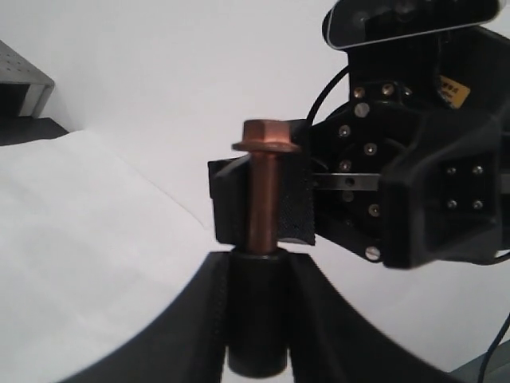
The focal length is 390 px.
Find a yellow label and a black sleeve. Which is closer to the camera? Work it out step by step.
Yellow label: pixel (452, 88), depth ~ 15.8 cm
Black sleeve: pixel (256, 314), depth ~ 10.2 cm
Compare the depths: 10.2 < 15.8
Closer: black sleeve
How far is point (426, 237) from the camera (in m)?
0.130
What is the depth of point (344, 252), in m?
0.736
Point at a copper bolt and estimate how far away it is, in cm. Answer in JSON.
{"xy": [262, 180], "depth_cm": 10.9}
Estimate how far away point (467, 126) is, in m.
0.140
